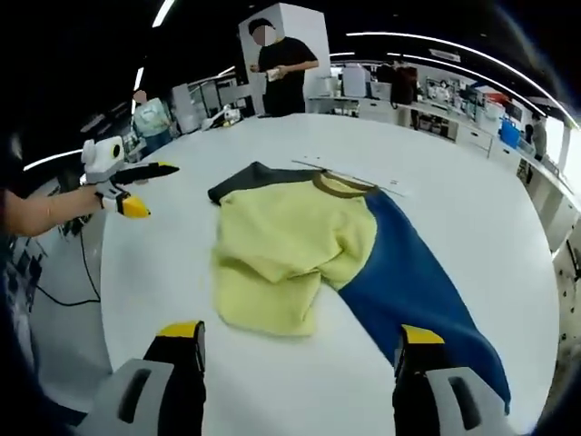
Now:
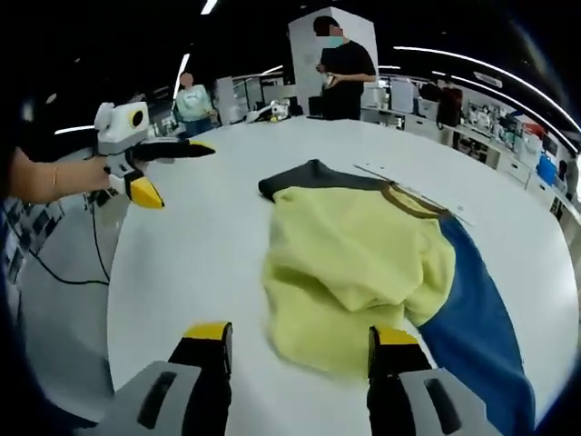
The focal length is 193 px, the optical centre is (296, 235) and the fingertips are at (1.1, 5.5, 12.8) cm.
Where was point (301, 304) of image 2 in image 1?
[239, 283]
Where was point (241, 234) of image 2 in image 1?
[195, 237]
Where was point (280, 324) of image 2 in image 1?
[225, 300]
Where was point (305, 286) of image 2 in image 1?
[241, 269]
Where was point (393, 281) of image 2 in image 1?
[308, 256]
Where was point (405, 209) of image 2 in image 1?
[332, 192]
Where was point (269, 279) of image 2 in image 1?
[216, 267]
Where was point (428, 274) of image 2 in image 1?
[346, 246]
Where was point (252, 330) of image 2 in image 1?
[207, 307]
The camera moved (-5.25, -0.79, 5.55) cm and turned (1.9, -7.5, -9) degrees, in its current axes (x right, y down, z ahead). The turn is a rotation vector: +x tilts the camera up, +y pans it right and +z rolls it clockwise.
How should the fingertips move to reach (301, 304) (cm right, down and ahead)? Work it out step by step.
In image 1: (239, 283)
Lens distortion: too large to triangulate
Depth by eye ≈ 16.3 cm
Right of the camera ≈ 0.4 cm
Down from the camera ≈ 6.2 cm
Offset = (right, down, depth) - fingertips = (0.4, 6.2, 16.3) - (1.1, 5.5, 12.8) = (-0.7, 0.7, 3.5) cm
Between the fingers? no
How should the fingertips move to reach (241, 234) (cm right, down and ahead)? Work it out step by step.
In image 1: (195, 237)
Lens distortion: too large to triangulate
Depth by eye ≈ 24.9 cm
Right of the camera ≈ -7.4 cm
Down from the camera ≈ 0.0 cm
Offset = (right, down, depth) - fingertips = (-7.4, 0.0, 24.9) - (1.1, 5.5, 12.8) = (-8.5, -5.5, 12.1) cm
Between the fingers? no
